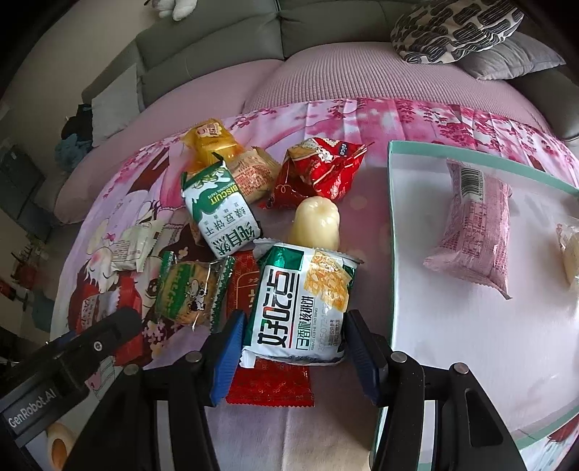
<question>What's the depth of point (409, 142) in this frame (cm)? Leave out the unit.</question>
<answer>15.2</answer>
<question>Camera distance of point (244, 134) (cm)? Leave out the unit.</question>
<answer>26.9</answer>
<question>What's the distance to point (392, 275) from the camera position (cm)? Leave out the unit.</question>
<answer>11.2</answer>
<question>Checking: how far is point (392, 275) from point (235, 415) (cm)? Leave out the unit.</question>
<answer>13.7</answer>
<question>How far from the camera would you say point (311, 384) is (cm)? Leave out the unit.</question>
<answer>12.1</answer>
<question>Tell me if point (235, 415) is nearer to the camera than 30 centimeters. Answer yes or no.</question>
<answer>Yes.</answer>
